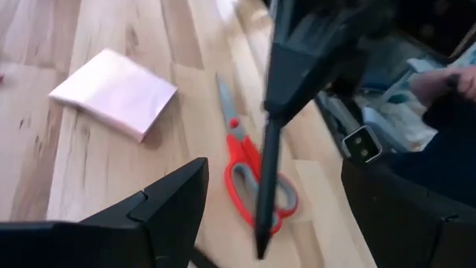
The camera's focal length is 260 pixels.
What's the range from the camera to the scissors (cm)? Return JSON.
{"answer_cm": 24.7}
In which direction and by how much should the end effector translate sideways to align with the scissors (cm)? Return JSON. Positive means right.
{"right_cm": -2.2}
